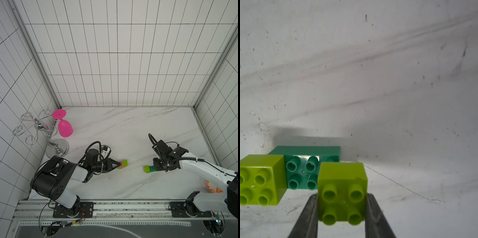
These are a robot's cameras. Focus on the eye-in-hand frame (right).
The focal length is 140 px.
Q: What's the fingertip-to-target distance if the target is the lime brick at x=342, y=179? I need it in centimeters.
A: 2.1cm
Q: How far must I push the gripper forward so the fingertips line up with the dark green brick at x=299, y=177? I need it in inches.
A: 1.0in
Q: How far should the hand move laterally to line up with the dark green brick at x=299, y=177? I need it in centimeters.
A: left: 3.9cm
